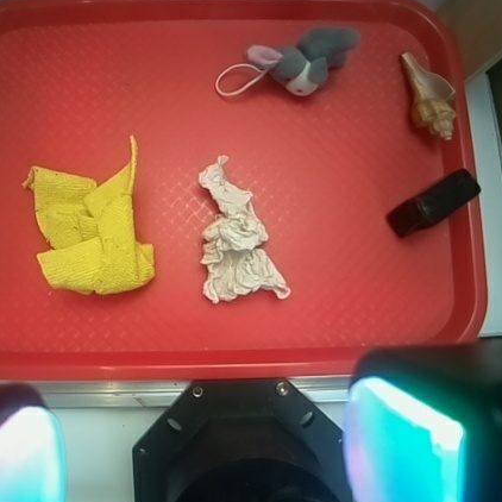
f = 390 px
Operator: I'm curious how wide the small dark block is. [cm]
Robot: 2.4 cm.
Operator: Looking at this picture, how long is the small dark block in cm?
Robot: 6.4 cm.
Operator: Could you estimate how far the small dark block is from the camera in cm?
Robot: 26.0 cm.
